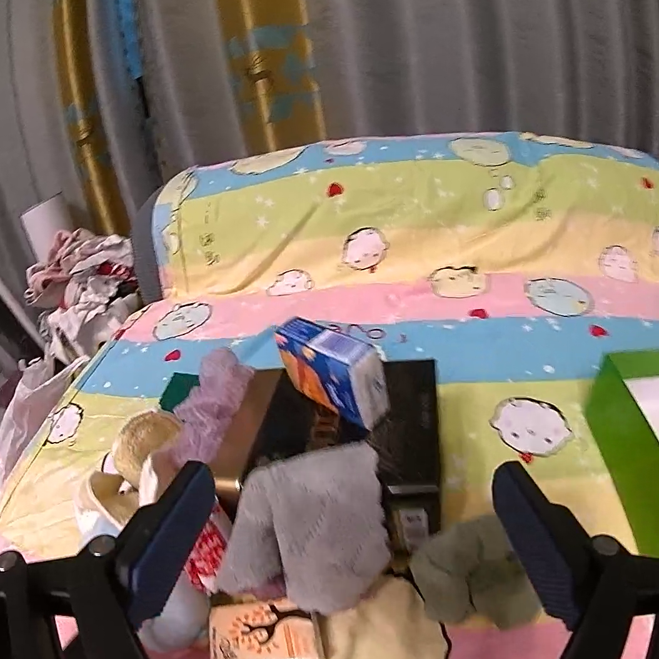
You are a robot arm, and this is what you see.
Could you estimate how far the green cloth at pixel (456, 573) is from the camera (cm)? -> Approx. 20.0 cm.
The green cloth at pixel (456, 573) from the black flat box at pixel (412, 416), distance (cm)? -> Approx. 10.2 cm.
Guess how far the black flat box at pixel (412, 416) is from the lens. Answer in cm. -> Approx. 23.7 cm.
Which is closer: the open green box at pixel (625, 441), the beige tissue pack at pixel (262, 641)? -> The beige tissue pack.
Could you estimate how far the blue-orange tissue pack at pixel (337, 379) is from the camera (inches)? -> Approx. 8.4 in.
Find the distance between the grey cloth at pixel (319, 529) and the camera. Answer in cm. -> Approx. 18.4 cm.
